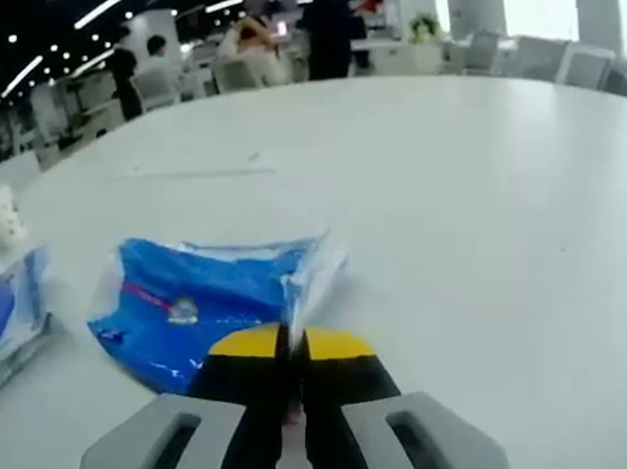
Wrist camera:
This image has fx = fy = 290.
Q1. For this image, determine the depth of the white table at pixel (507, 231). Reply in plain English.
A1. The range from the camera to the white table at pixel (507, 231) is 17.0 centimeters.

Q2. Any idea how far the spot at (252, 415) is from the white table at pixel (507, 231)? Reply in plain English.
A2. In the real scene, the spot at (252, 415) and the white table at pixel (507, 231) are separated by 18.5 centimeters, point to point.

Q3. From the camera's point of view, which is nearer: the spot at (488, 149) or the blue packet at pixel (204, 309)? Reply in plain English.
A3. Checking the spot at (488, 149) against the blue packet at pixel (204, 309), the one with less depth is the blue packet at pixel (204, 309).

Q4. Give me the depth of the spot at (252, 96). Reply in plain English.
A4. The depth at the spot at (252, 96) is 72.2 centimeters.

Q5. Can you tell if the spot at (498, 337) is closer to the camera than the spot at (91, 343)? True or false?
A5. True

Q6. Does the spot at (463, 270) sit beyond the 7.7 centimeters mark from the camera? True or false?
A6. True

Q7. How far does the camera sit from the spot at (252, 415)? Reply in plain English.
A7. The camera is separated from the spot at (252, 415) by 6.4 centimeters.

